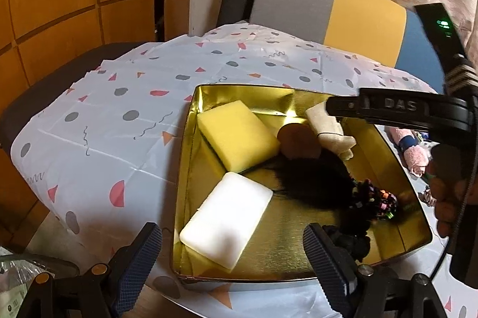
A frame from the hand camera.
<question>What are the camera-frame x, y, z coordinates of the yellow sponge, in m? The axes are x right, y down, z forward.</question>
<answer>[0.009, -0.032, 0.263]</answer>
